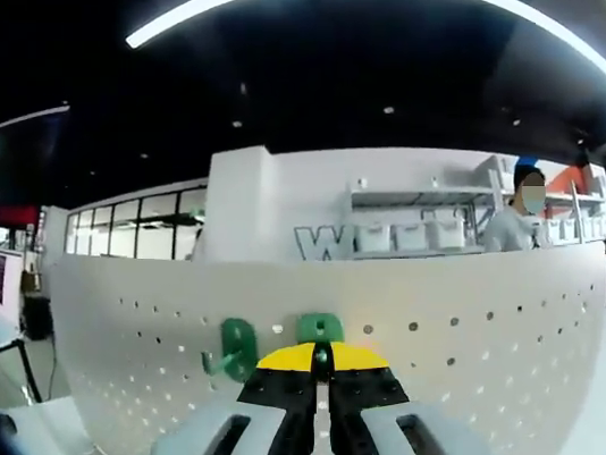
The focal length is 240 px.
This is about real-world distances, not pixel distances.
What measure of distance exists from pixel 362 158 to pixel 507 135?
2.000 meters

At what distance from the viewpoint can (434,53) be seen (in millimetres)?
1373

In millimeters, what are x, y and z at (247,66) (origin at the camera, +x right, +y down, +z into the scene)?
(-499, -1377, 1689)

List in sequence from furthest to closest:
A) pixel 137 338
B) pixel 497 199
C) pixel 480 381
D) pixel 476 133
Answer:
pixel 476 133 > pixel 497 199 > pixel 137 338 > pixel 480 381

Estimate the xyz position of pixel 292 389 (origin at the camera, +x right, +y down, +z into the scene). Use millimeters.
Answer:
(-5, 52, 65)

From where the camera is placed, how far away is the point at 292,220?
109.38 inches

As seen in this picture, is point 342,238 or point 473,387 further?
point 342,238

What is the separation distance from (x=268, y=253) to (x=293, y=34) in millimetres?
2193

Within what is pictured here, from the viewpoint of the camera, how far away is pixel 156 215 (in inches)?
149.82

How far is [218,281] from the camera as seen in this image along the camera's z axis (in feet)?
0.474

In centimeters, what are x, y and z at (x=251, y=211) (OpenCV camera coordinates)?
(-57.8, -17.7, 264.6)

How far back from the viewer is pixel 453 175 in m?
2.465

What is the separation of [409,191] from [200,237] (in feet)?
7.371

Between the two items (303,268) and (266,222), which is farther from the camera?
(266,222)

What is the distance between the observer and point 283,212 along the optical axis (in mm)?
2818

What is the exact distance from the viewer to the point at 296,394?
0.063 meters

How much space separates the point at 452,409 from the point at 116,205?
587.6 cm

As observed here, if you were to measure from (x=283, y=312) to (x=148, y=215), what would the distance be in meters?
4.732

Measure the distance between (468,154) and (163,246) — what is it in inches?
190.61

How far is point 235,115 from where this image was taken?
89.74 inches

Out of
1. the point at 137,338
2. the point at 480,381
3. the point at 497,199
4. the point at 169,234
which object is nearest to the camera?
the point at 480,381

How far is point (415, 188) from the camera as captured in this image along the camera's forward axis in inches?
78.89

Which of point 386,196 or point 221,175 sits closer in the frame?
point 386,196
